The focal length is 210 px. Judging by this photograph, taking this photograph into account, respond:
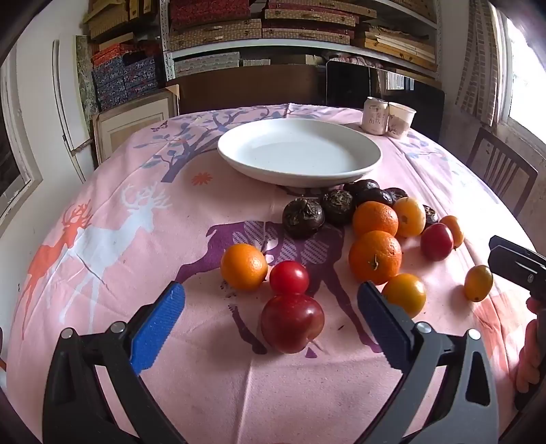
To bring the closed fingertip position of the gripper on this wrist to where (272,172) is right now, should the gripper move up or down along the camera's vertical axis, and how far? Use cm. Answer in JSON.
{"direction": "up", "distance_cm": 9.1}

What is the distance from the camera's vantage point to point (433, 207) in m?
0.23

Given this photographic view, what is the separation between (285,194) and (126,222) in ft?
0.68

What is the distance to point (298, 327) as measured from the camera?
0.11m

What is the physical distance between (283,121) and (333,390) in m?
0.43

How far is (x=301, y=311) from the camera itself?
114 mm

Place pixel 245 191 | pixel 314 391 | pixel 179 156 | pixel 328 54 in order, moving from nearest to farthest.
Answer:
pixel 314 391 → pixel 245 191 → pixel 179 156 → pixel 328 54

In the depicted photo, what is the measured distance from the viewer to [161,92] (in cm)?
91.3

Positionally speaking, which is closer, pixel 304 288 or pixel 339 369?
pixel 339 369

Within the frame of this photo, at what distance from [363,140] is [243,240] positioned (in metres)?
0.28

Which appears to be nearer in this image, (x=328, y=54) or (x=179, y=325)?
(x=179, y=325)

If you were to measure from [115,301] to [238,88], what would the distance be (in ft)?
3.96

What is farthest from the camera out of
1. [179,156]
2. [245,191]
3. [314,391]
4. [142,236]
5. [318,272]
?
[179,156]

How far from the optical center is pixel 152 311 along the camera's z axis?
75mm

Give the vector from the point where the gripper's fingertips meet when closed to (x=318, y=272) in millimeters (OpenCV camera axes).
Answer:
(42, 6, 44)

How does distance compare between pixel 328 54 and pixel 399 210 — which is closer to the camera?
pixel 399 210

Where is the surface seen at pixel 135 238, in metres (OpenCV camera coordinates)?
(-0.155, 0.016, 0.205)

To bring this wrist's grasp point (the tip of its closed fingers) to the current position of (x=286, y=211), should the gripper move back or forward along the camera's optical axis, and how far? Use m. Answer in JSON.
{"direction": "forward", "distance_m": 0.074}

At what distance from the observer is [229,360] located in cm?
12.1

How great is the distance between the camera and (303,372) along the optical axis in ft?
0.37

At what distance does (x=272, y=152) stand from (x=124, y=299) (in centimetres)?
28.9

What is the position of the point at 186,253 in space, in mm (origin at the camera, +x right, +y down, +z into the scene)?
(-82, 28, 193)

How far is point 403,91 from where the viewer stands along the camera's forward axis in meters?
0.94

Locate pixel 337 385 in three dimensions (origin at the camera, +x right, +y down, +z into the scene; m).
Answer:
(0.044, 0.105, 0.103)

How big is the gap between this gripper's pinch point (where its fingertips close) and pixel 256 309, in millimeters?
38

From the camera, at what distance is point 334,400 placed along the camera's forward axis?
3.72 inches
